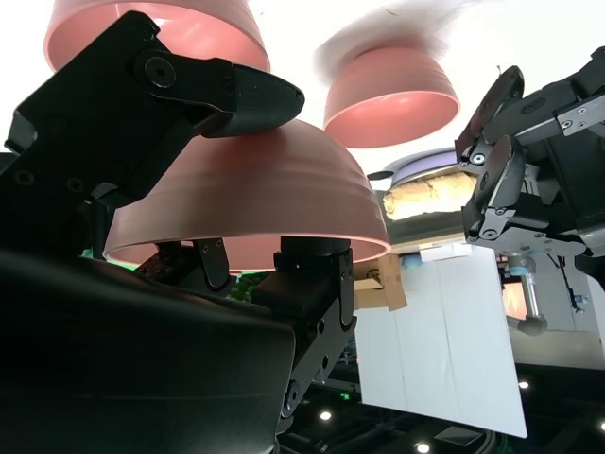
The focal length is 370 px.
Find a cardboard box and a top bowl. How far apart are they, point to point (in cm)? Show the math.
Cardboard box: pixel (379, 288), depth: about 204.2 cm
Top bowl: pixel (369, 95), depth: about 28.5 cm
Gap in the image plane: about 55.9 cm
Depth gap = 204.2 - 28.5 = 175.7 cm
Straight-line distance = sqrt(gap in the image plane^2 + depth gap^2) = sqrt(55.9^2 + 175.7^2) = 184.4 cm
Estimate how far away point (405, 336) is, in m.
2.158
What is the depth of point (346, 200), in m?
0.124
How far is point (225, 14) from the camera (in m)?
0.198
